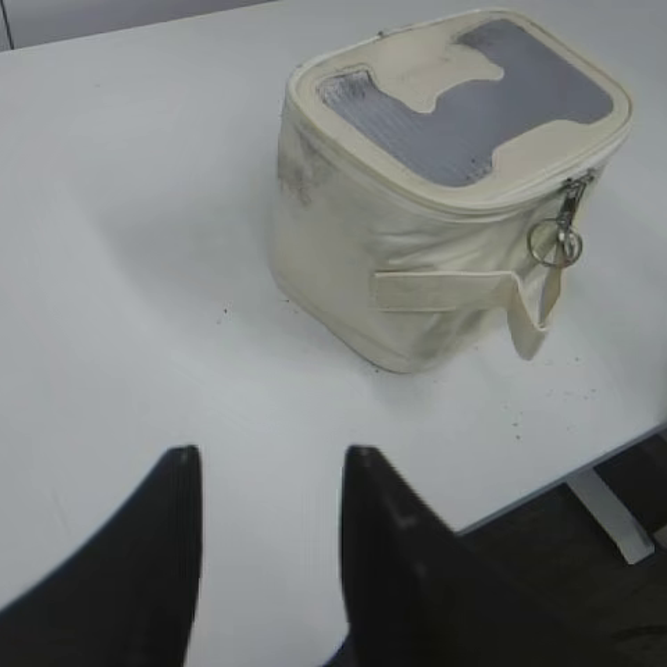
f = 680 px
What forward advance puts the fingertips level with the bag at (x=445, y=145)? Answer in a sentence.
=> The forward distance from the fingertips along the gripper's axis to the bag at (x=445, y=145) is 26.0 cm.
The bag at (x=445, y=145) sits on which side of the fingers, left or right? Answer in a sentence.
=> In the photo, the bag at (x=445, y=145) is found to the right of the gripper.
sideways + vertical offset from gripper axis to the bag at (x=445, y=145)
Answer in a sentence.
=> It's 9.3 cm to the right and 2.9 cm up in the gripper's frame.
